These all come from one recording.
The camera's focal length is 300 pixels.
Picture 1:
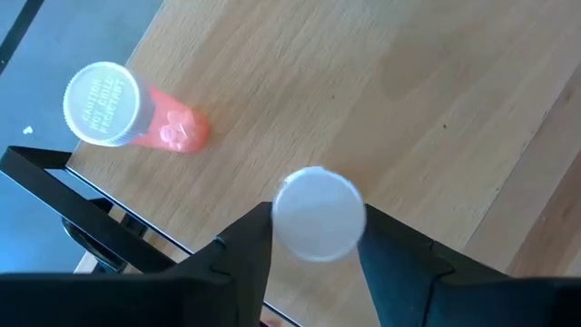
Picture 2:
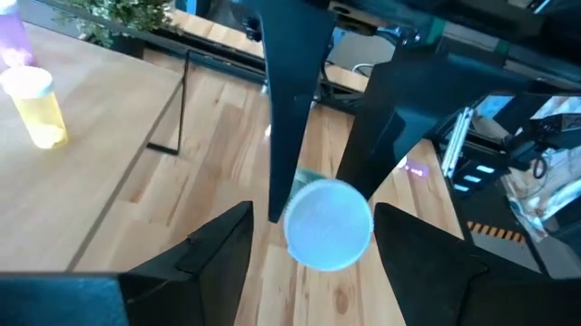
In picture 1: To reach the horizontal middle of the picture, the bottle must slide right.
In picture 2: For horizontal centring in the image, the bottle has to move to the right.
